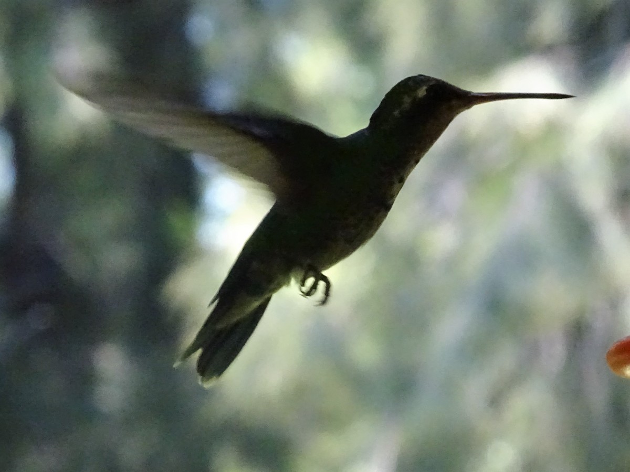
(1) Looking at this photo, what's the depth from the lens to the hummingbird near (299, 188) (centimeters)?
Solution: The distance between the lens and the hummingbird near (299, 188) is 22.1 centimeters.
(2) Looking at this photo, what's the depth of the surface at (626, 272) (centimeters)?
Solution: The distance between the lens and the surface at (626, 272) is 30.7 centimeters.
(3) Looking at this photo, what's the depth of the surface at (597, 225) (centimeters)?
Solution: The distance between the lens and the surface at (597, 225) is 31.6 centimeters.
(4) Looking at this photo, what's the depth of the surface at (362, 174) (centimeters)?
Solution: The distance between the lens and the surface at (362, 174) is 21.4 centimeters.
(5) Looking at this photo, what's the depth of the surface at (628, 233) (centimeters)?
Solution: The distance between the lens and the surface at (628, 233) is 31.3 centimeters.
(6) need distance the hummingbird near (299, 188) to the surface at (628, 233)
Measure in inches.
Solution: The straight-line distance between the hummingbird near (299, 188) and the surface at (628, 233) is 5.2 inches.
